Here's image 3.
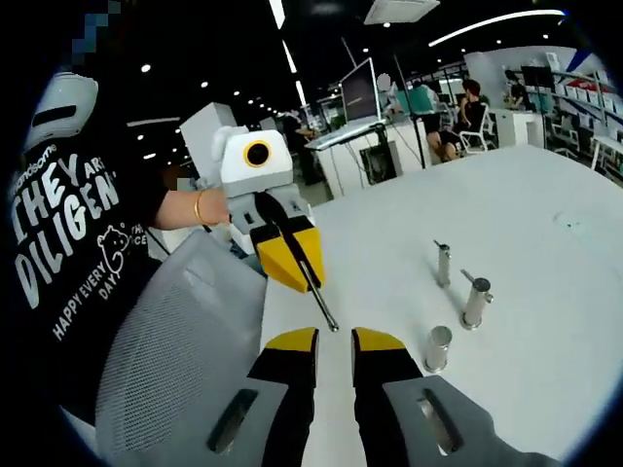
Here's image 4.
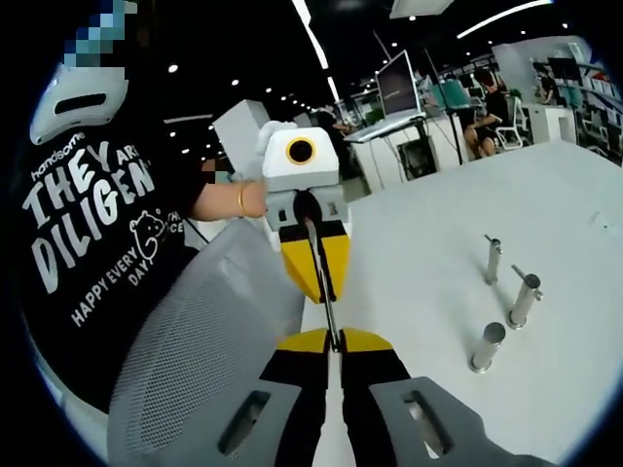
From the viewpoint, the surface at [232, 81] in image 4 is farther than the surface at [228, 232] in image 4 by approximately 2.310 meters.
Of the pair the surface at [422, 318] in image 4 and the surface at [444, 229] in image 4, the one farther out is the surface at [444, 229] in image 4.
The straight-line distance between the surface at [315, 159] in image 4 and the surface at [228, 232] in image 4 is 0.217 meters.
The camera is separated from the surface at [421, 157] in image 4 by 2.146 meters.
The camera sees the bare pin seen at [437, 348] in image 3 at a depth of 0.127 meters.
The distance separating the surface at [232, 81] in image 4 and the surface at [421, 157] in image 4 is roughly 3.400 meters.
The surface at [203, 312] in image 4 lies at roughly 0.222 meters from the camera.
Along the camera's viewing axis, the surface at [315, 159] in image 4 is 0.190 meters out.
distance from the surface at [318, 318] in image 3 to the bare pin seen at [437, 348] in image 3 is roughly 0.174 meters
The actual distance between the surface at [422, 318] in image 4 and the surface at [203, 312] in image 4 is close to 0.271 meters.
